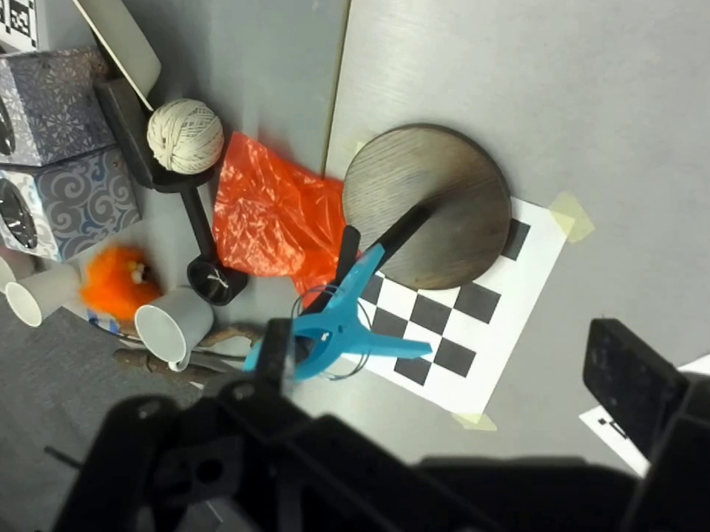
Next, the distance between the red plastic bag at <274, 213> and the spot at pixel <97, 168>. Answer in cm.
Around 24.6 centimetres, point to point.
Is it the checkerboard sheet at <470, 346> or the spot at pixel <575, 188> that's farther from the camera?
It would be the checkerboard sheet at <470, 346>.
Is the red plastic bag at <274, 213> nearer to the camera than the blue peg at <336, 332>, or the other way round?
Pretty sure it's the blue peg.
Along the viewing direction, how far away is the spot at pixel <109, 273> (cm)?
75.6 centimetres or so.
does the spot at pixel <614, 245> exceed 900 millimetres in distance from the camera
no
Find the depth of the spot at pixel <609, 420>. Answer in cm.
About 56.4 centimetres.
